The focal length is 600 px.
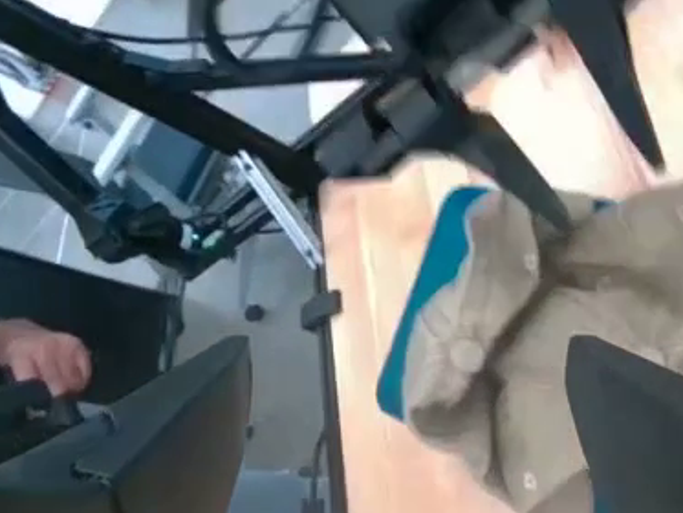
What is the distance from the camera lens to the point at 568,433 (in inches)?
10.63

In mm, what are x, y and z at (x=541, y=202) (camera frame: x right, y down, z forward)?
(83, -22, 244)

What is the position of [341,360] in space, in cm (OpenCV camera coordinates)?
(0.1, 10.6, 60.3)

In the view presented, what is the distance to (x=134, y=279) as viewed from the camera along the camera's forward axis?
108.59 inches

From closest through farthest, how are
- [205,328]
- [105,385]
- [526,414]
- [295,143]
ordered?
1. [526,414]
2. [295,143]
3. [105,385]
4. [205,328]

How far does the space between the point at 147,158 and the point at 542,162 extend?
148.9cm

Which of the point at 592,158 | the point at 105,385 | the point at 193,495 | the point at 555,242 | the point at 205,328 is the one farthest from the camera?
the point at 205,328

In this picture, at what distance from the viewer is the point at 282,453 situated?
185.6 cm

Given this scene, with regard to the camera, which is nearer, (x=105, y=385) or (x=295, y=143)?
(x=295, y=143)

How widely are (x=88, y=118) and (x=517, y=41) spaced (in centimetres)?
209.0

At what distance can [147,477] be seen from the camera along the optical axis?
6.3 centimetres

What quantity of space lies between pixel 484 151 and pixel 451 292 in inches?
3.35

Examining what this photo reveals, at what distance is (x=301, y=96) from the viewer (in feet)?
2.640

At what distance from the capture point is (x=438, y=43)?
24.0 cm

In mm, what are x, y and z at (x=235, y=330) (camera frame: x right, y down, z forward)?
(-412, 291, 2326)

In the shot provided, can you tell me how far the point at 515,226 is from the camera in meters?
0.324

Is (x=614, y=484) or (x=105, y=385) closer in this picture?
(x=614, y=484)

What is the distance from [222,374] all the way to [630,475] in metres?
0.062

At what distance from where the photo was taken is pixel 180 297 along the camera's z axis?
2782 mm

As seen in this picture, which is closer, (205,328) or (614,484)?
(614,484)

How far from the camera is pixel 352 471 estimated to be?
545 mm

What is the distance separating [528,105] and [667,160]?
14.5cm

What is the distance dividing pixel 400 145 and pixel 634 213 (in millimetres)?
128
